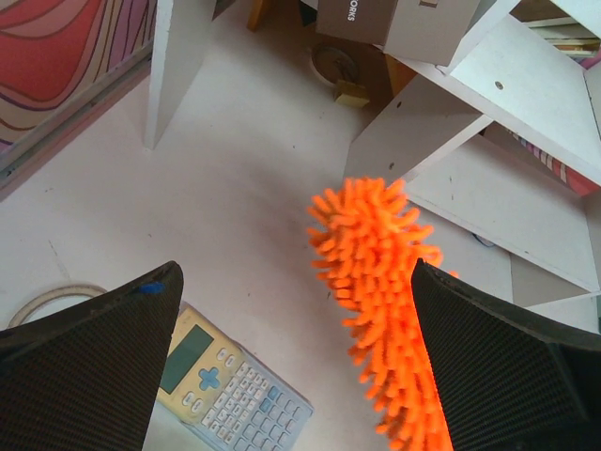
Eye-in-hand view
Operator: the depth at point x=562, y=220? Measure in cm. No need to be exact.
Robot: 48 centimeters
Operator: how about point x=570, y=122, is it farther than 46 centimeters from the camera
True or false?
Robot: false
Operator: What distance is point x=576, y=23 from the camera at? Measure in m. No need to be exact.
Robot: 0.35 meters
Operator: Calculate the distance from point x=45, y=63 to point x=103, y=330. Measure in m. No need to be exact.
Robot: 0.40 meters
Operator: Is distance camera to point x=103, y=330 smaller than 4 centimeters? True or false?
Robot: false
